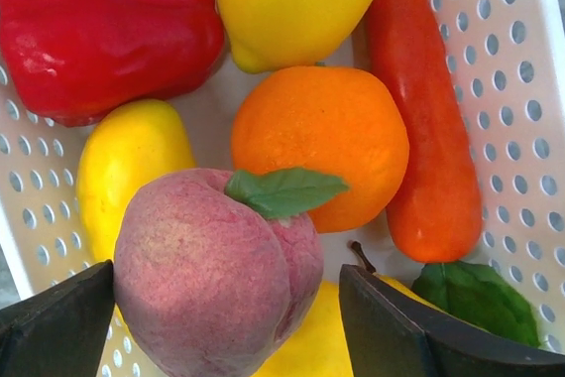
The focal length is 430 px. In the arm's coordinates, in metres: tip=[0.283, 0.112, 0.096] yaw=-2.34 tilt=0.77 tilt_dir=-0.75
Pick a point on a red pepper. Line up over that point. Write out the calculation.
Red pepper: pixel (104, 43)
Going straight down, the gripper lands at: (228, 273)
Error right in the picture ≈ -0.047 m
Error up in the picture ≈ 0.084 m
Picture right, in the arm's axes = (cos(yaw), sin(yaw)) = (cos(-2.34), sin(-2.34)) = (-0.696, -0.718)
Picture up, in the arm's axes = (-sin(yaw), cos(yaw)) = (0.718, -0.696)
Move = error right × picture right + error up × picture up = -0.047 × (-0.696, -0.718) + 0.084 × (0.718, -0.696) = (0.093, -0.025) m
New position = tip + move = (0.283, 0.112) + (0.093, -0.025) = (0.376, 0.087) m
Distance to move = √(0.093² + (-0.025)²) = 0.096 m
Lined up already (within 0.02 m)? 0.096 ≥ 0.02, so no
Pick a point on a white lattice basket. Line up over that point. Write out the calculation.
White lattice basket: pixel (550, 182)
Going straight down, the gripper lands at: (228, 273)
Error right in the picture ≈ 0.124 m
Error up in the picture ≈ 0.031 m
Picture right, in the arm's axes = (cos(yaw), sin(yaw)) = (cos(-2.34), sin(-2.34)) = (-0.696, -0.718)
Picture up, in the arm's axes = (-sin(yaw), cos(yaw)) = (0.718, -0.696)
Move = error right × picture right + error up × picture up = 0.124 × (-0.696, -0.718) + 0.031 × (0.718, -0.696) = (-0.064, -0.111) m
New position = tip + move = (0.283, 0.112) + (-0.064, -0.111) = (0.219, 0.001) m
Distance to move = √((-0.064)² + (-0.111)²) = 0.128 m
Lined up already (within 0.02 m)? 0.128 ≥ 0.02, so no
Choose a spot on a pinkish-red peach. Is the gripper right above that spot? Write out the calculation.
Pinkish-red peach: pixel (203, 281)
Going straight down, the gripper lands at: (228, 273)
Error right in the picture ≈ -0.004 m
Error up in the picture ≈ 0.006 m
Picture right, in the arm's axes = (cos(yaw), sin(yaw)) = (cos(-2.34), sin(-2.34)) = (-0.696, -0.718)
Picture up, in the arm's axes = (-sin(yaw), cos(yaw)) = (0.718, -0.696)
Move = error right × picture right + error up × picture up = -0.004 × (-0.696, -0.718) + 0.006 × (0.718, -0.696) = (0.007, -0.001) m
New position = tip + move = (0.283, 0.112) + (0.007, -0.001) = (0.290, 0.111) m
Distance to move = √(0.007² + (-0.001)²) = 0.007 m
Lined up (within 0.02 m)? 0.007 < 0.02, so yes
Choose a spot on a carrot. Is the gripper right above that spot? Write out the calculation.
Carrot: pixel (421, 152)
Going straight down, the gripper lands at: (228, 273)
Error right in the picture ≈ 0.086 m
Error up in the picture ≈ 0.044 m
Picture right, in the arm's axes = (cos(yaw), sin(yaw)) = (cos(-2.34), sin(-2.34)) = (-0.696, -0.718)
Picture up, in the arm's axes = (-sin(yaw), cos(yaw)) = (0.718, -0.696)
Move = error right × picture right + error up × picture up = 0.086 × (-0.696, -0.718) + 0.044 × (0.718, -0.696) = (-0.028, -0.092) m
New position = tip + move = (0.283, 0.112) + (-0.028, -0.092) = (0.255, 0.020) m
Distance to move = √((-0.028)² + (-0.092)²) = 0.096 m
Lined up (within 0.02 m)? 0.096 ≥ 0.02, so no
